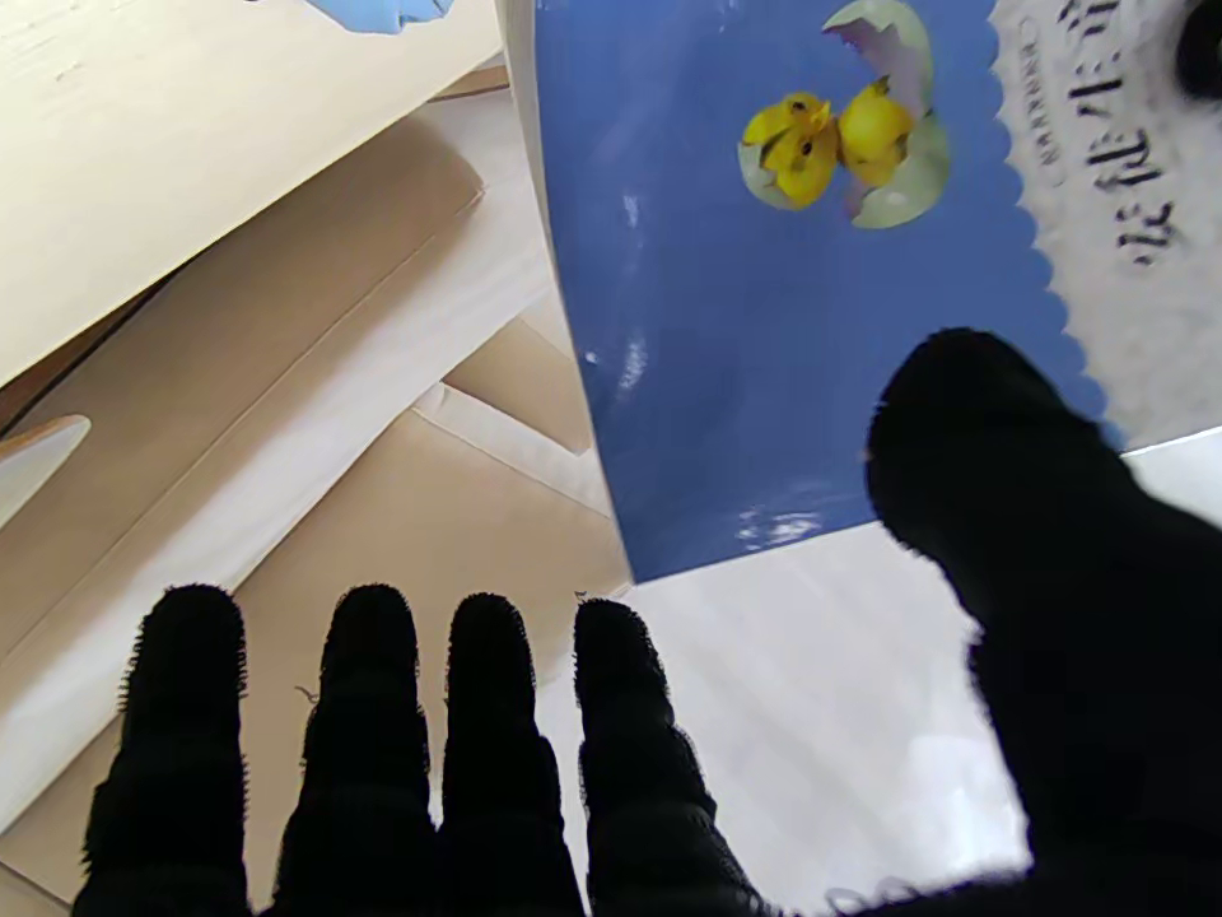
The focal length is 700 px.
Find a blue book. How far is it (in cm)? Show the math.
Position in the image: (788, 224)
Edge pixels: (565, 299), (1020, 179)
Size in the image = √((1020 − 565)² + (299 − 179)²) = 471 px
Actual size ≈ 10.6 cm
Depth = focal length × actual size ÷ size in the image = 700 × 10.6 ÷ 471 = 15.8 cm
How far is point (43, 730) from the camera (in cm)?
41.4
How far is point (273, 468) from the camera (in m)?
0.468
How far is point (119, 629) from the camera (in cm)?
42.7
